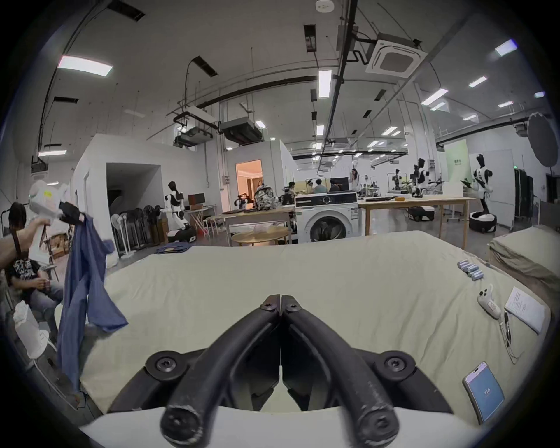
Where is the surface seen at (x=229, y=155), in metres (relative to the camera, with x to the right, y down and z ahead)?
(-2.127, -2.908, 6.467)

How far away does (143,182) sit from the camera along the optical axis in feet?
14.311

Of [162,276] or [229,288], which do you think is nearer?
[229,288]

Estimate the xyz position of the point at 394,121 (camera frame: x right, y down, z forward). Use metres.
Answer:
(5.510, -4.951, 5.741)

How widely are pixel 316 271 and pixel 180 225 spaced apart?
12.733 ft

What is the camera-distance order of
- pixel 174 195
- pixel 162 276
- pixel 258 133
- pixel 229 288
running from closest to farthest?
pixel 229 288 → pixel 162 276 → pixel 174 195 → pixel 258 133

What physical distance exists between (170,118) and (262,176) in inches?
186.41

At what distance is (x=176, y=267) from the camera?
79.7 centimetres

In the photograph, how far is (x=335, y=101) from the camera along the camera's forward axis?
4.082 metres

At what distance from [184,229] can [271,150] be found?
4525 millimetres

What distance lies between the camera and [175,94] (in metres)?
4.189

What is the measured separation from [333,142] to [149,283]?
9.178 metres

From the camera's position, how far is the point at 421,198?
1450mm

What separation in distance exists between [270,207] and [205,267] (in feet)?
3.605

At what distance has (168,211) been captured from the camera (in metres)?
3.398

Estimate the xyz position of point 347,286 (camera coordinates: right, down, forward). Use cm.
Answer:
(23.5, 21.8, 52.2)

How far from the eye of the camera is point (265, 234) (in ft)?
6.536

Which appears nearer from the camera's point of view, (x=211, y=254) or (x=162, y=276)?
(x=162, y=276)

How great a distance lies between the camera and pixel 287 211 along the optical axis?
1598 mm

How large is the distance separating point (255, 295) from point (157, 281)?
51.7 centimetres

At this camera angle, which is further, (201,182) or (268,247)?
(201,182)

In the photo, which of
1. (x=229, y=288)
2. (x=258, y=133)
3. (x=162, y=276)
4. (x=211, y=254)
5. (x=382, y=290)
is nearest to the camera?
(x=382, y=290)

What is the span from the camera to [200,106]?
3528mm
